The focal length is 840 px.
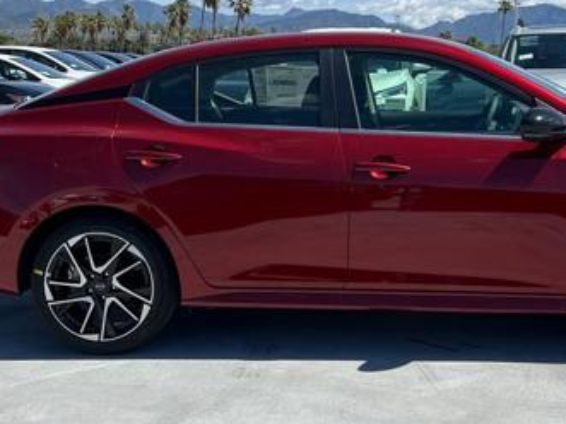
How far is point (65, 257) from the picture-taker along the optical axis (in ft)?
13.8

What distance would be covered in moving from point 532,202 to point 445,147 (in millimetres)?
469

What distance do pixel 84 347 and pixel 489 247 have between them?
204 cm

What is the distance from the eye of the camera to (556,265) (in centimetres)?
380

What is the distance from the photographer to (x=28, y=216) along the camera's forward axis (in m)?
4.20

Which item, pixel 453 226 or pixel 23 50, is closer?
pixel 453 226

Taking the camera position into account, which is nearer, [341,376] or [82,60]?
[341,376]

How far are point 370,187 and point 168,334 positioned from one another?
1.44m

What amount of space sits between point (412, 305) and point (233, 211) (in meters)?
0.95

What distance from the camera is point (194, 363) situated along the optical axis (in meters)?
4.15

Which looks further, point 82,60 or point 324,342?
point 82,60

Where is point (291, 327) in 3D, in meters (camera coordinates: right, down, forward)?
(0.05, 0.62, 4.58)

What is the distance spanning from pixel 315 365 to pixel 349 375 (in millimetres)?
206

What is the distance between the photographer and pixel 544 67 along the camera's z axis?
1002 centimetres

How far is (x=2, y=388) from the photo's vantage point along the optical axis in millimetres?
3981

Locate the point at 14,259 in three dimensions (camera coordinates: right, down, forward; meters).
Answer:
(-1.30, 0.22, 4.28)

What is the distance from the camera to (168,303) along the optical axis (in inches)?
165

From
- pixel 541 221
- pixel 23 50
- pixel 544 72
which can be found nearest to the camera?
pixel 541 221

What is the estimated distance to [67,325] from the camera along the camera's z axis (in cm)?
428

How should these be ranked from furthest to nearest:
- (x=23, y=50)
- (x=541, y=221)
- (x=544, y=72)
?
(x=23, y=50), (x=544, y=72), (x=541, y=221)

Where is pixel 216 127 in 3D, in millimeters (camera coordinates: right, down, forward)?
(-317, -408, 4085)

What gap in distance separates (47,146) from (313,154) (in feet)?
4.27

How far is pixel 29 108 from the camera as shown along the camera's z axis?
434cm
